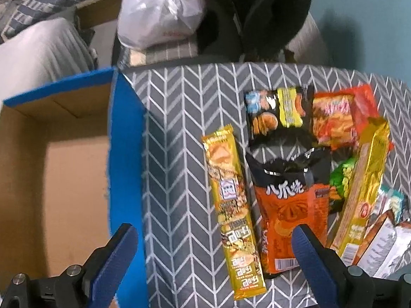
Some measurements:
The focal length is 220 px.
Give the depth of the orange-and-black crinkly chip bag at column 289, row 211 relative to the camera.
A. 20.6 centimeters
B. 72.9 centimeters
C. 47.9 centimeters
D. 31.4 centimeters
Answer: A. 20.6 centimeters
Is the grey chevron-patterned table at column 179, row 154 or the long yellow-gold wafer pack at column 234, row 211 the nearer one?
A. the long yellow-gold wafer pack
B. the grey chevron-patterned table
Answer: A. the long yellow-gold wafer pack
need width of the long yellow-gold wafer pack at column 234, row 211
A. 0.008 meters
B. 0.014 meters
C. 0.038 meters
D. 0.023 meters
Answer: C. 0.038 meters
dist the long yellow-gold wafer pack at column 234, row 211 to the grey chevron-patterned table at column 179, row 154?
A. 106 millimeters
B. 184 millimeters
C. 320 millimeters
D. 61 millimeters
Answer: A. 106 millimeters
